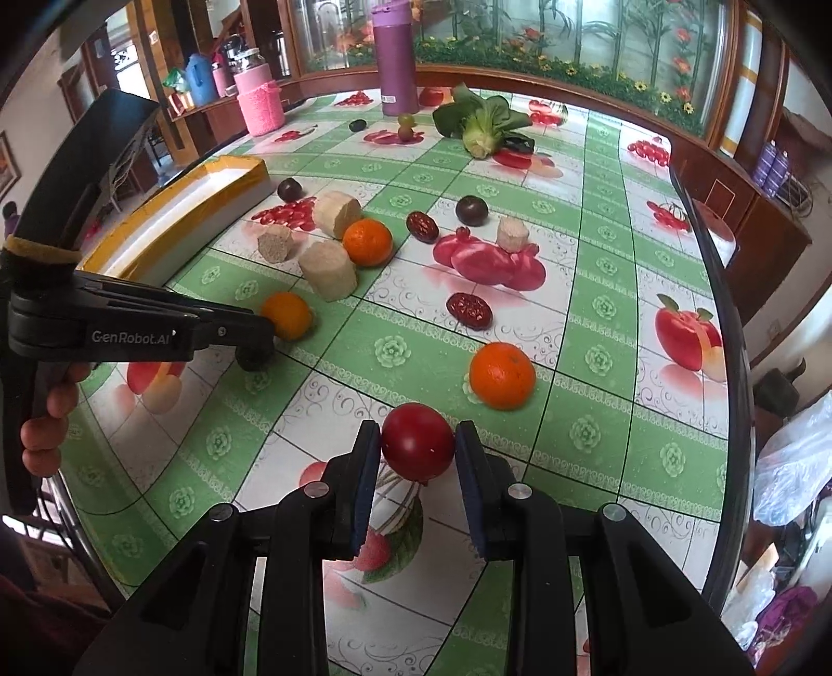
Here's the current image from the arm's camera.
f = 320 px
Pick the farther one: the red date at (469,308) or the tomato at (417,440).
red date
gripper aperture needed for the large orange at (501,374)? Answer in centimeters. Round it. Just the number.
4
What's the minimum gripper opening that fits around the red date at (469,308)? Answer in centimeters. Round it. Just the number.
2
